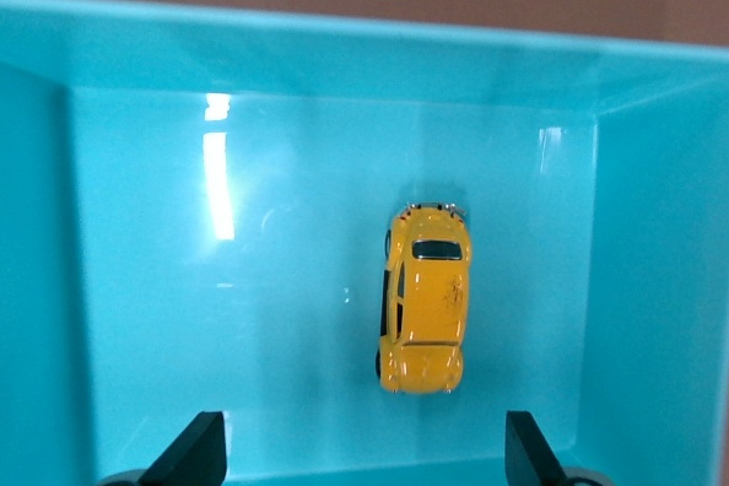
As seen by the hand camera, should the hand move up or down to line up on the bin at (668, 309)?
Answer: up
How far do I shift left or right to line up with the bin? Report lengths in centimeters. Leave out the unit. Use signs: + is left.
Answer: -14.8
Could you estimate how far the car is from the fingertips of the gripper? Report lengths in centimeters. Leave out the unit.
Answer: 8.5
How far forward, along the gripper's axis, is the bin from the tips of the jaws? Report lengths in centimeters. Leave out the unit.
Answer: 7.7
